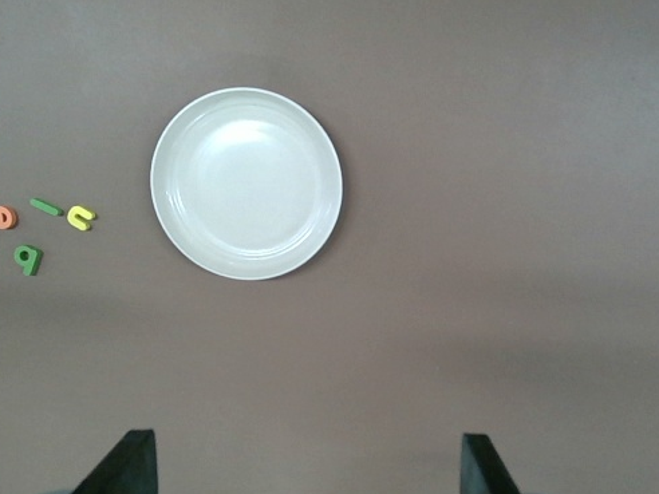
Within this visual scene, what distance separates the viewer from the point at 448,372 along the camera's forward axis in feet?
1.960

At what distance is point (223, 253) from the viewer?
0.572 meters

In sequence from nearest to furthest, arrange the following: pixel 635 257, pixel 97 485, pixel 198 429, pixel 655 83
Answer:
pixel 97 485 < pixel 655 83 < pixel 635 257 < pixel 198 429

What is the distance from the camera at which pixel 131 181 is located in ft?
1.873

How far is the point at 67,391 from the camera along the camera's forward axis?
2.051 ft

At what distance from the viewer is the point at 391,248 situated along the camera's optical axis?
0.572 m

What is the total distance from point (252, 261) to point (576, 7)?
426 mm

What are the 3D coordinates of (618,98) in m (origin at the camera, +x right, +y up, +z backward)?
(0.301, 0.155, -0.529)

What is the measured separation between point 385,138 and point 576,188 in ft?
0.702

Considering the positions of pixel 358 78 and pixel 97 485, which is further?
pixel 358 78

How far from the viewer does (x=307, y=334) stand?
59.6 cm

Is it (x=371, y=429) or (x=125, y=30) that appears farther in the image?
(x=371, y=429)

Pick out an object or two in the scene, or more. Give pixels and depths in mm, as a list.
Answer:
- beige plate (247, 182): 560 mm

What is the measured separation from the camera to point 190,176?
0.560 meters

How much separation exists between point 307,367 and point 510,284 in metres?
0.252

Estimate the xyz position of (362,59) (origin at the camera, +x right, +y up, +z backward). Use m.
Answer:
(0.034, 0.193, -0.534)

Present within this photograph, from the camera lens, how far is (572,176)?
0.547 m

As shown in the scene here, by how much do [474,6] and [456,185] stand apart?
0.181 m
